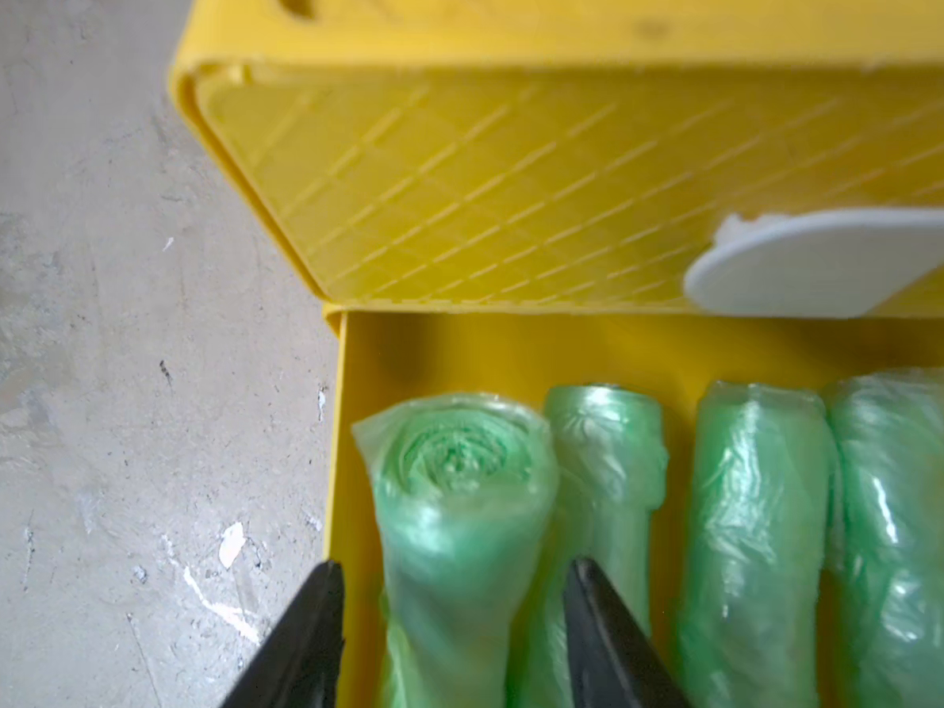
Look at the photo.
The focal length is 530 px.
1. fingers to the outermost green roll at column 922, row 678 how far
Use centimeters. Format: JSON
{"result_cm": 13}
